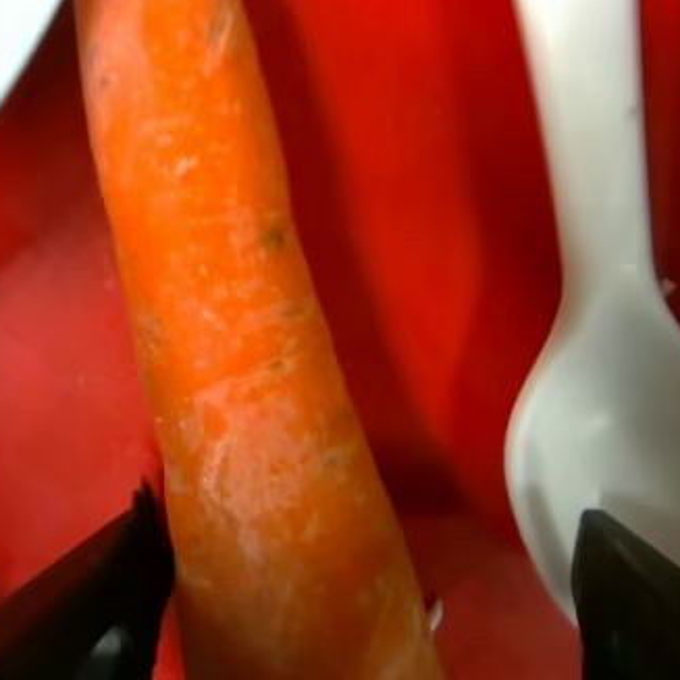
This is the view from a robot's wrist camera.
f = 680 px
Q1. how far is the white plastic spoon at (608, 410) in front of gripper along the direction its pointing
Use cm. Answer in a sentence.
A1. The approach-axis offset between the TCP and the white plastic spoon at (608, 410) is 0.7 cm.

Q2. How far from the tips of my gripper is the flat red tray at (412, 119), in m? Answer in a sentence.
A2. The Euclidean distance from the gripper fingertips to the flat red tray at (412, 119) is 0.060 m.

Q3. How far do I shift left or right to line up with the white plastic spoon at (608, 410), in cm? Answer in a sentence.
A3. The lateral offset of the white plastic spoon at (608, 410) from the gripper fingertips is 3.4 cm to the right.

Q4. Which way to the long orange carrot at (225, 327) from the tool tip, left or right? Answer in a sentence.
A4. The long orange carrot at (225, 327) lies to the gripper's left.

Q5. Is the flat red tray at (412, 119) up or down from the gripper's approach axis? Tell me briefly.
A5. It's up.

